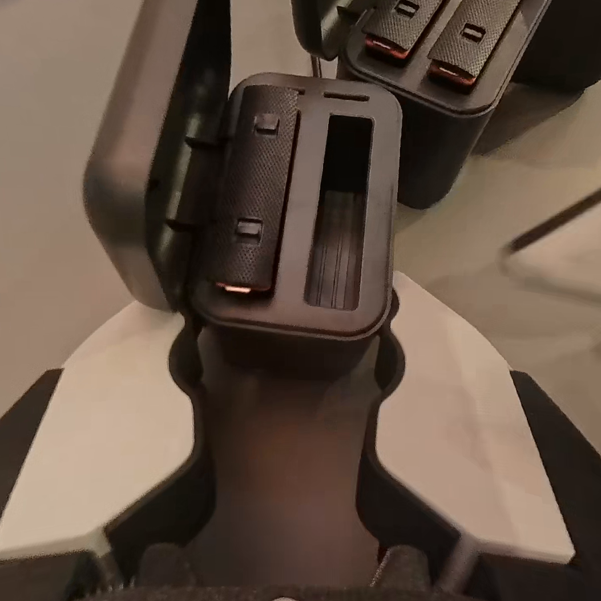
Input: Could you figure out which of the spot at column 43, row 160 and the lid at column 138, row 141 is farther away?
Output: the spot at column 43, row 160
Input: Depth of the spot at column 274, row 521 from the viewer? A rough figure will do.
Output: roughly 13 cm
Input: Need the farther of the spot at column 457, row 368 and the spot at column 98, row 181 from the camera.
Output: the spot at column 457, row 368
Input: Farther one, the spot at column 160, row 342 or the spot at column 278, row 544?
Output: the spot at column 278, row 544
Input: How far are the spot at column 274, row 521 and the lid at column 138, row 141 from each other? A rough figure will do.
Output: roughly 11 cm
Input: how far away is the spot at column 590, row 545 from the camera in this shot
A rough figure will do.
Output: roughly 6 cm
